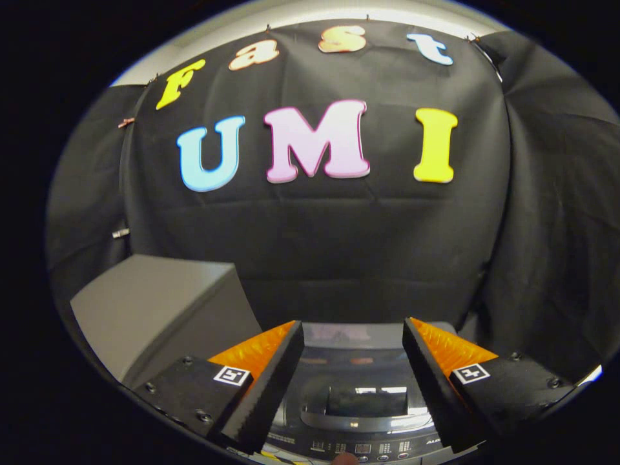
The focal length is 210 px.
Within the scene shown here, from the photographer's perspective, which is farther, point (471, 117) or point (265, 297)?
point (265, 297)

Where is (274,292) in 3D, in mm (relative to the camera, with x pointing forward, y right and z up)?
(745, -137, -249)

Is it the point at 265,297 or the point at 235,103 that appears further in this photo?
the point at 265,297

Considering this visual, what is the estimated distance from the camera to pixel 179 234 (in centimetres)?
72.8

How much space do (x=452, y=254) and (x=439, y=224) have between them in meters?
0.137

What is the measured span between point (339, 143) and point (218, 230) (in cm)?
50.3

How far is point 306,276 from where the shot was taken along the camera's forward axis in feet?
2.290

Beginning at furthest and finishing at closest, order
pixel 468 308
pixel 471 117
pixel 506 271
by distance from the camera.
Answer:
pixel 468 308
pixel 506 271
pixel 471 117

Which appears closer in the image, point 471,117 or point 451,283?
point 471,117

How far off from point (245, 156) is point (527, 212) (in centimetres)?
95.2

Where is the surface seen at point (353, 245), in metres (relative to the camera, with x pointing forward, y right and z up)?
(0.635, 0.132, -0.044)

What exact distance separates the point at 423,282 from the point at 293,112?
0.763 metres

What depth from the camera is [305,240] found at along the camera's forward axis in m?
0.655

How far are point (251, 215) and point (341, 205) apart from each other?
28.3 cm

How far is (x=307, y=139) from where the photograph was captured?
551mm

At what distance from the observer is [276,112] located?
0.534 m

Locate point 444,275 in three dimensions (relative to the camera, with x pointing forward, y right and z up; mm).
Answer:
(617, 464, -173)

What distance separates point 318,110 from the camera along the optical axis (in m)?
0.515

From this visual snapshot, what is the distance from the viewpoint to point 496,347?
1.598ft

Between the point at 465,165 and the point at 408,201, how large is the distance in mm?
235

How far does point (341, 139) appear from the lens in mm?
533

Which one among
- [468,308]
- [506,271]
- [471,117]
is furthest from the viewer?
[468,308]

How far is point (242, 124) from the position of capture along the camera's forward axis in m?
0.563
